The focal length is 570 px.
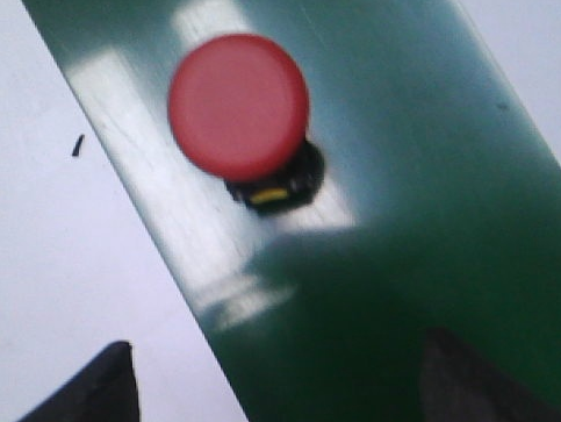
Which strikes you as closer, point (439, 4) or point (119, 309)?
point (439, 4)

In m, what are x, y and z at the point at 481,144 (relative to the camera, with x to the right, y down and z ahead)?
(0.074, -0.024, 0.212)

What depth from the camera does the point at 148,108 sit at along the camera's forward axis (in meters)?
0.23

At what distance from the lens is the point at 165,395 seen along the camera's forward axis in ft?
0.95

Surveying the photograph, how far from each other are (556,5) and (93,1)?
8.52 inches

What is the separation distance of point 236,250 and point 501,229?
9.8 cm

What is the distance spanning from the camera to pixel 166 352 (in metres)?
0.29

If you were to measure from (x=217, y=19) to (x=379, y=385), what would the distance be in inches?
6.02

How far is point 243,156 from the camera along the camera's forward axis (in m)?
0.14

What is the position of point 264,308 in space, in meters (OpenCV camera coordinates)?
(-0.006, 0.037, 0.217)

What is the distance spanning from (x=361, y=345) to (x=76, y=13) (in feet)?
0.57

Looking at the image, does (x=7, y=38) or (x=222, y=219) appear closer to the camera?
(x=222, y=219)

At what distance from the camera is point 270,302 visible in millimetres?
217

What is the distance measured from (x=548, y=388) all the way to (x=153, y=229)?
0.514 feet

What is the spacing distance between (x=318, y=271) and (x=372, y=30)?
0.306 ft

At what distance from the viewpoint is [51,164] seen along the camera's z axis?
0.995 ft

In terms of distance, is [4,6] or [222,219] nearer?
[222,219]

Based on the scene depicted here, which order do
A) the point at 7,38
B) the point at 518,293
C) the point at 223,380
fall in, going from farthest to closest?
the point at 7,38
the point at 223,380
the point at 518,293

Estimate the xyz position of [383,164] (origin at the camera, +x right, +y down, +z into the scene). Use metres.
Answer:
(0.039, -0.017, 0.216)

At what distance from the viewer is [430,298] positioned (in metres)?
0.21

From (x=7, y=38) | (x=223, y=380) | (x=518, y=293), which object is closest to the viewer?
(x=518, y=293)

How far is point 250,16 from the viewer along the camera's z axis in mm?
225

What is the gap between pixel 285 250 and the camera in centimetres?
21.7
